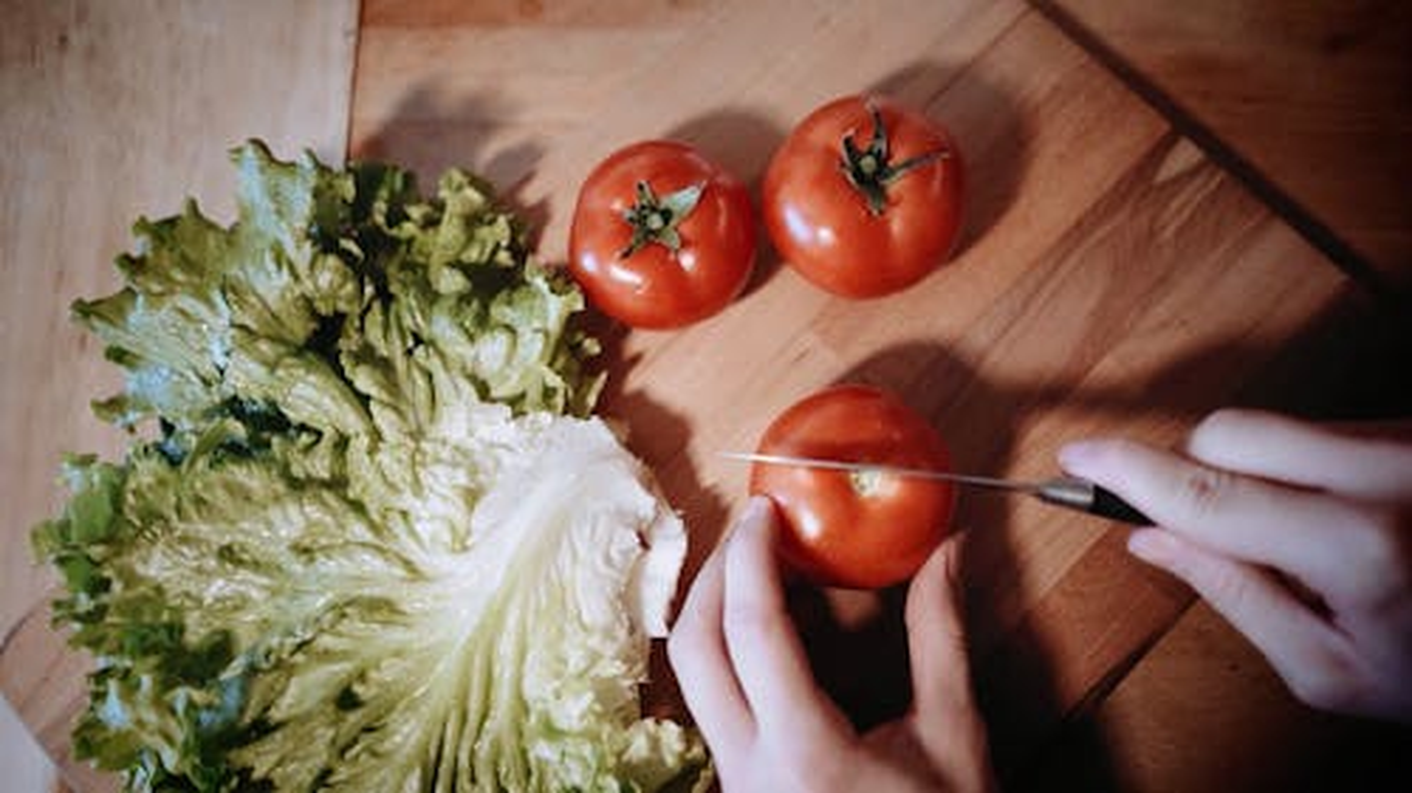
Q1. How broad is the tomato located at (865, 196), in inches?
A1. 2.7 inches or so.

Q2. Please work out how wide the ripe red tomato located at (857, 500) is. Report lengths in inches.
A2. About 2.7 inches across.

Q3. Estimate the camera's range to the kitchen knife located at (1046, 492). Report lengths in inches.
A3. It's about 15.9 inches away.

